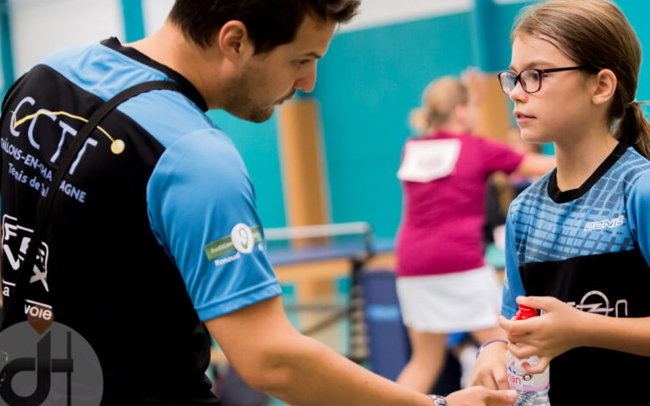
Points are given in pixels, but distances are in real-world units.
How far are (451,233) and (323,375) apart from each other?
2883mm

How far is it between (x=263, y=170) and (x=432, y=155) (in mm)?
7975

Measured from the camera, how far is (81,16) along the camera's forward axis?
45.0 ft

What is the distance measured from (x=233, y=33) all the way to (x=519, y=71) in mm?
635

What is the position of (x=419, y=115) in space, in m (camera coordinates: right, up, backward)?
(0.46, 0.43, -4.53)

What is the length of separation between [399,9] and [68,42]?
526 cm

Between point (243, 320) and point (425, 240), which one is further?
point (425, 240)

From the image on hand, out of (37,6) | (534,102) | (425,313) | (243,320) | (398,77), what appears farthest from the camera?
(37,6)

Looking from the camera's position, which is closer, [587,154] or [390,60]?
[587,154]

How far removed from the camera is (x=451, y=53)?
428 inches

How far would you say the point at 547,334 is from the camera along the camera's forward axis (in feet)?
5.22

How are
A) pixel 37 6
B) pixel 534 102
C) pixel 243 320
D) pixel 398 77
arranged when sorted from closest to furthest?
pixel 243 320 < pixel 534 102 < pixel 398 77 < pixel 37 6

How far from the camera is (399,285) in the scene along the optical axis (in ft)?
14.9

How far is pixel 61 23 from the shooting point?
1389cm

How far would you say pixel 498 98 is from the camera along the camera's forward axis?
1004 cm

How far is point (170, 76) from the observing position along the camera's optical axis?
1579 millimetres

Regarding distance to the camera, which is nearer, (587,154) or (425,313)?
(587,154)

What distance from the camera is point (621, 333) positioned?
5.29 ft

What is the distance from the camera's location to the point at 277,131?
39.2 feet

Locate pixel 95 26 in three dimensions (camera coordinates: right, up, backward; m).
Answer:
(-3.27, 2.52, -13.53)

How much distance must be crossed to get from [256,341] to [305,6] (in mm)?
547

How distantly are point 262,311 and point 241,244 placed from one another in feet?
0.36

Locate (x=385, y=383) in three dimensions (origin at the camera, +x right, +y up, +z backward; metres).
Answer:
(0.10, -0.30, -1.55)
